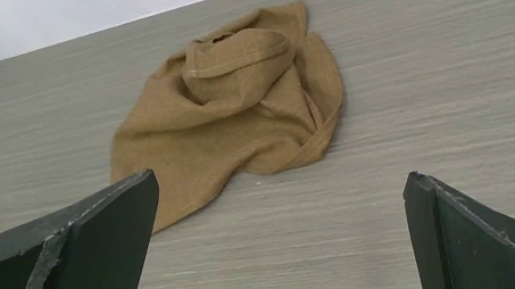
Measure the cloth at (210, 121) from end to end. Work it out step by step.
Physical span ≈ 30.5 cm
Edge pixels: (112, 168), (336, 62)
Span in pixels = sqrt((336 - 112)^2 + (168 - 62)^2) = 248 px
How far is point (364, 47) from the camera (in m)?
0.520
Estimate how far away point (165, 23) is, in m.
0.682
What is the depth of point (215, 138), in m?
0.517
